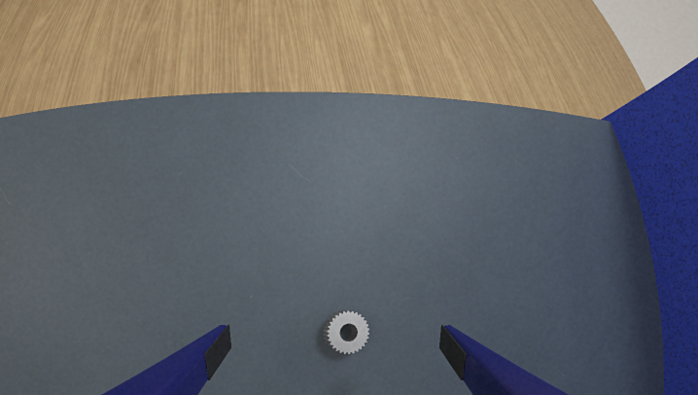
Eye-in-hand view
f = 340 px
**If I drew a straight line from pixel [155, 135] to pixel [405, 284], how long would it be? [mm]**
190 mm

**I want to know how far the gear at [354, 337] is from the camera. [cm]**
18.6 cm

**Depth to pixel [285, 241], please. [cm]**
19.7 cm

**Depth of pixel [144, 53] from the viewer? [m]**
0.936 m

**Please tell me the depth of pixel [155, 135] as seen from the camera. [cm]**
18.8 cm

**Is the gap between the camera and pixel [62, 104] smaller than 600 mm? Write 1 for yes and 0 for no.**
0

